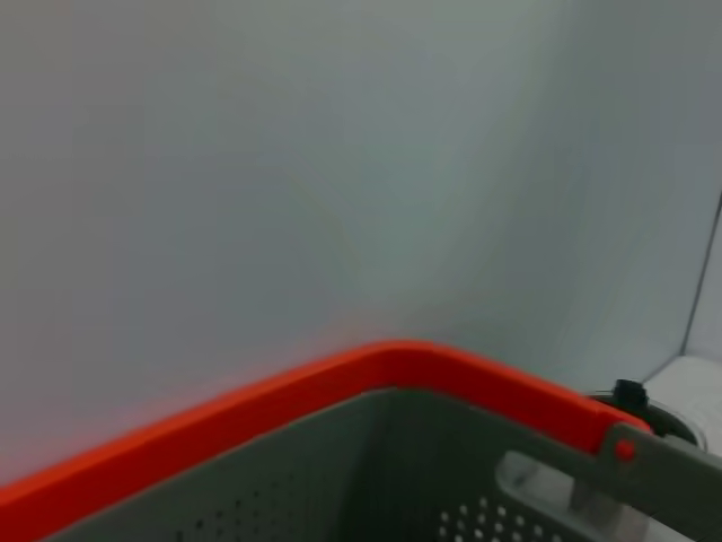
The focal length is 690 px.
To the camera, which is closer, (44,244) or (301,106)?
(44,244)

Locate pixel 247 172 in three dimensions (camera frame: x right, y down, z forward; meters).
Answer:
(-0.043, -0.042, 0.280)

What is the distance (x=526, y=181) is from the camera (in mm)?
435

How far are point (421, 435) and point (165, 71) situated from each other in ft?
0.741

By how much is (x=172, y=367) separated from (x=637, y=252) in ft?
1.498

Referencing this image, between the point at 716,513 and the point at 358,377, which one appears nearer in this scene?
the point at 716,513

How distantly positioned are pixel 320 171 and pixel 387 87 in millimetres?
52

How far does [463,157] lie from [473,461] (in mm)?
163

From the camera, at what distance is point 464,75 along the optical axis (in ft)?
1.175

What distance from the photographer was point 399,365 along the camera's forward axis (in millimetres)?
361

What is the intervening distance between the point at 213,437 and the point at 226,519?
45mm

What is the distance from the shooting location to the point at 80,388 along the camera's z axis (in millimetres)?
258

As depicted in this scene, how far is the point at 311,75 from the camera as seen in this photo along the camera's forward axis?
28.7 centimetres

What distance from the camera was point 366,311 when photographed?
1.190 feet

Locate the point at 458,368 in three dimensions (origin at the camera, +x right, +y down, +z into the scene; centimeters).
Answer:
(5.4, 4.8, 35.3)

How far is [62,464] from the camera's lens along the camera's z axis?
25.9cm

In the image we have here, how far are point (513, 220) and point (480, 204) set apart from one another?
43mm

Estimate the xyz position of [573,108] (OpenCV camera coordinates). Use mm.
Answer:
(142, -108, 447)

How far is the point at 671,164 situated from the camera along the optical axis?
59.2 cm

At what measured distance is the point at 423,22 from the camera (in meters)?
0.324

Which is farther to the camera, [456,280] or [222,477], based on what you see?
[456,280]

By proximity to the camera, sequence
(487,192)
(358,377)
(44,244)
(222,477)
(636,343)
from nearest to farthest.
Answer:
(44,244) < (222,477) < (358,377) < (487,192) < (636,343)

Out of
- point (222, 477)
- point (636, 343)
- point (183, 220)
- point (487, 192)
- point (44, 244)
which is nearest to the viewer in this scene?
point (44, 244)
